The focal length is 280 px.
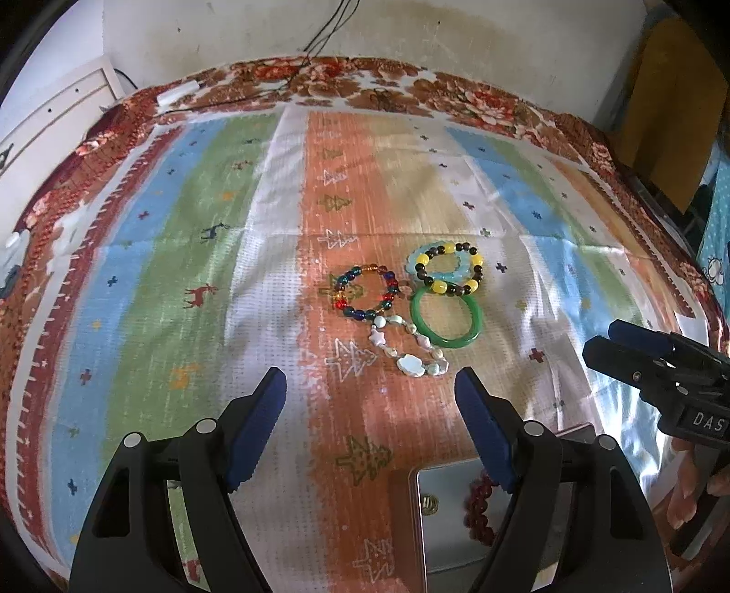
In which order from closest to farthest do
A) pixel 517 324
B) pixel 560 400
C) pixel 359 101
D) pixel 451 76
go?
pixel 560 400, pixel 517 324, pixel 359 101, pixel 451 76

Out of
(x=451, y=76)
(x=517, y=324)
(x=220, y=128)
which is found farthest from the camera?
(x=451, y=76)

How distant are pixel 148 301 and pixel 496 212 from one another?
465 millimetres

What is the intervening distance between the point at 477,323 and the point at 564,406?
0.423 ft

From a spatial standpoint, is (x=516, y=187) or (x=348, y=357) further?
(x=516, y=187)

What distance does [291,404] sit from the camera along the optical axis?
195 mm

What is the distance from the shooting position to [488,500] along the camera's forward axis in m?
0.165

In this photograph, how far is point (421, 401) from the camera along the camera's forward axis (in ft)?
0.698

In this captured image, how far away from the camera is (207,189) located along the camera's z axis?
12.77 inches

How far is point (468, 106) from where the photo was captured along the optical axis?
2.217 feet

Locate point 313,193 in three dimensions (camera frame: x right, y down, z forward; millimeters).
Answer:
(-74, -142, 344)

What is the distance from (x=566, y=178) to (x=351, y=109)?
59.7 cm

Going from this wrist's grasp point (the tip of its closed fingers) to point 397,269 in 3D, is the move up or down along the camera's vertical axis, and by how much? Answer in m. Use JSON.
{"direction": "up", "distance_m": 0.068}

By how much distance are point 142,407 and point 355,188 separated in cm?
35.7

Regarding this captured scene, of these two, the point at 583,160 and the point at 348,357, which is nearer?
the point at 348,357

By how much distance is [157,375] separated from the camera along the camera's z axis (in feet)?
0.600

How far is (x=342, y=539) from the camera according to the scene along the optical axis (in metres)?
0.141

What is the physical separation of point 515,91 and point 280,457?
1.269m

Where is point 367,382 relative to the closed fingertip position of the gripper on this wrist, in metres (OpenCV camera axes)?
(-0.002, 0.029, 0.086)

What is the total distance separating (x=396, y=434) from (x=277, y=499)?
0.335 feet

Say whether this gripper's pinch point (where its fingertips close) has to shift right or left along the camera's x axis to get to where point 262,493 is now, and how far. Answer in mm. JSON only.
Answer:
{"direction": "left", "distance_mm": 75}

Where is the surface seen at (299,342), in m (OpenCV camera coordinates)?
(-0.059, 0.034, 0.226)

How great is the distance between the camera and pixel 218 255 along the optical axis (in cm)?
26.3

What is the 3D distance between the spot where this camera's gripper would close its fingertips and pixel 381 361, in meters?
0.100

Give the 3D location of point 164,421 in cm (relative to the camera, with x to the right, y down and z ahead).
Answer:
(-16.4, 9.5, 16.3)

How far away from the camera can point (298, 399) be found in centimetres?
19.9

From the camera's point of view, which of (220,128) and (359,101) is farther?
(359,101)
